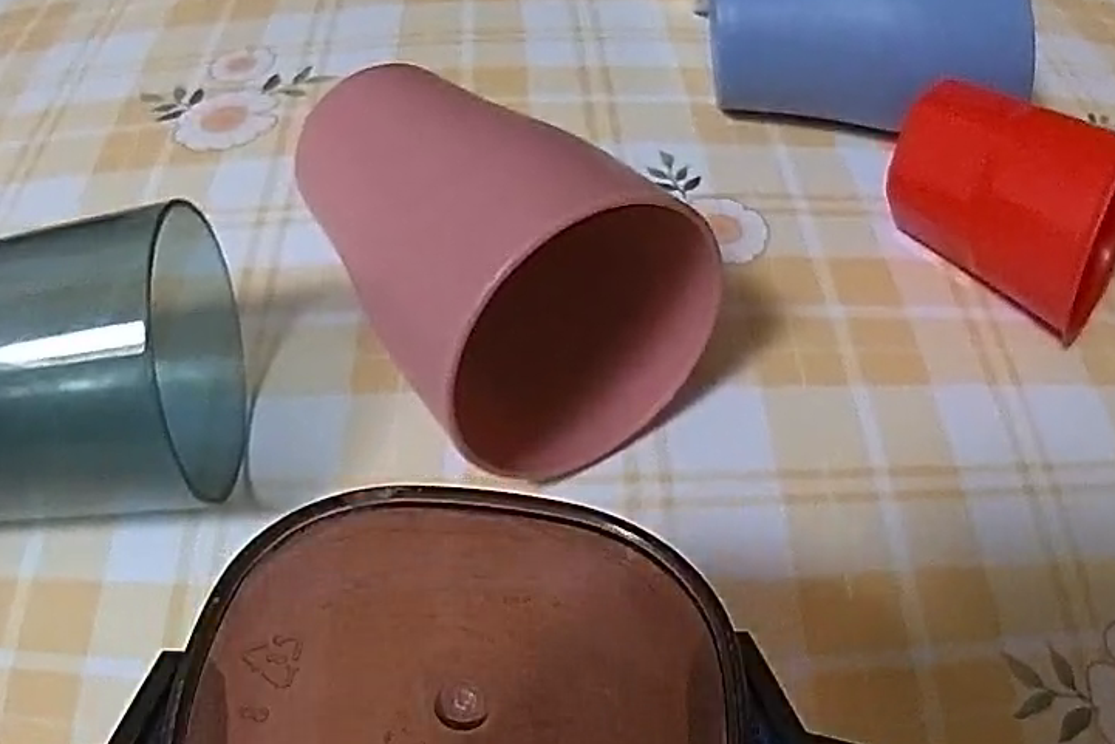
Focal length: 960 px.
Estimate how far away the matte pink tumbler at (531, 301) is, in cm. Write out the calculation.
Actual size ≈ 11.6 cm
Endpoints: (297, 148), (676, 396)
Apparent size = √((676 − 297)² + (396 − 148)²) = 453 px
Distance from the camera = focal length × actual size ÷ apparent size = 960 × 11.6 ÷ 453 = 24.6 cm
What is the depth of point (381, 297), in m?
0.21
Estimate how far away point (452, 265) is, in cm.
18.3
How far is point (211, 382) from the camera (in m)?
0.23
